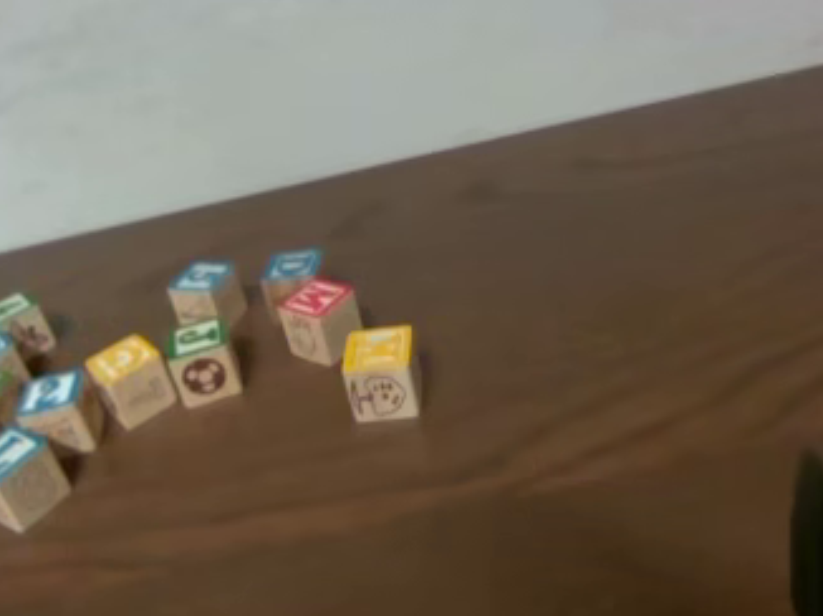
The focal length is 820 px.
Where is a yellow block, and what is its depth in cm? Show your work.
Position in the image: (379, 347)
Edges: (347, 352), (413, 345)
Size in pixels = √((413 − 347)² + (352 − 345)²) = 66 px
True size ≈ 3.0 cm
Depth = focal length × true size ÷ size in pixels = 820 × 3.0 ÷ 66 = 37.3 cm
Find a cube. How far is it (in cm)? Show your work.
Position in the image: (127, 369)
Edges: (114, 347), (152, 415)
Size in pixels = √((152 − 114)² + (415 − 347)²) = 78 px
True size ≈ 3.9 cm
Depth = focal length × true size ÷ size in pixels = 820 × 3.9 ÷ 78 = 41.0 cm
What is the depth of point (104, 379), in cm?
39.4
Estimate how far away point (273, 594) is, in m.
0.302
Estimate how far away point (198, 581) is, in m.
0.315
